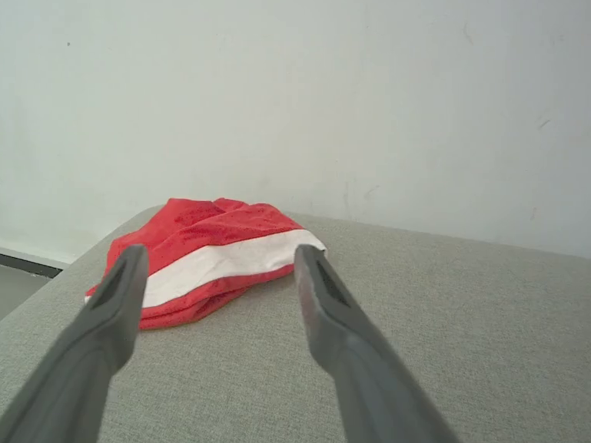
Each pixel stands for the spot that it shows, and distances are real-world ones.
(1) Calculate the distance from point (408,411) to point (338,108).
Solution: 22 inches
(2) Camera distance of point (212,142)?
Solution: 26 inches
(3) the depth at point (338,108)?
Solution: 23 inches
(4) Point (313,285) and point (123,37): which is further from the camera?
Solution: point (123,37)
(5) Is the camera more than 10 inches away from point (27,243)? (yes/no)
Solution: yes
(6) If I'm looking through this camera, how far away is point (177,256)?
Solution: 13 inches
